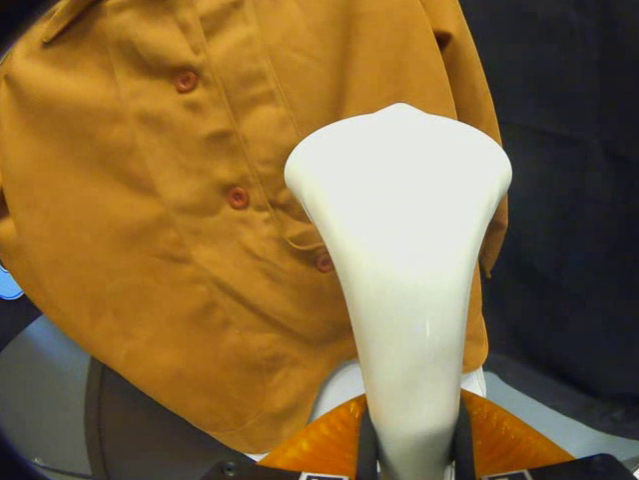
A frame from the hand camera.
Estimate how far from the lens the point at (566, 468) is. In centimeters, please.
Depth: 4.5 centimetres.
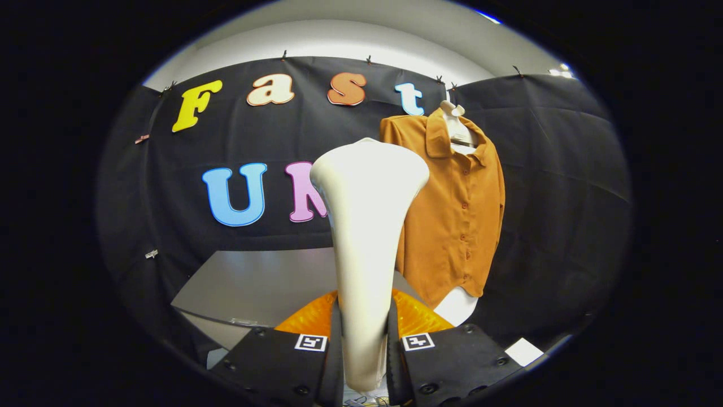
Estimate how far from the lens the point at (267, 172) is. In centimeters, please.
Depth: 74.2 centimetres.
